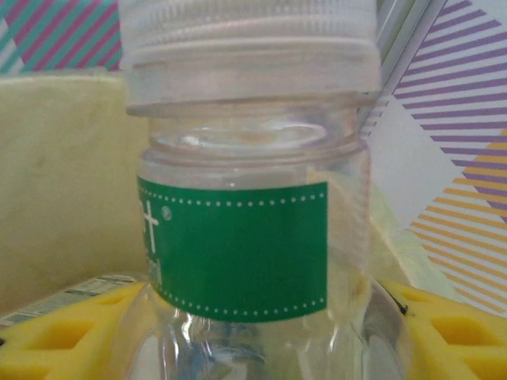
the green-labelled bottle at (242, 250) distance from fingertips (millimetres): 38
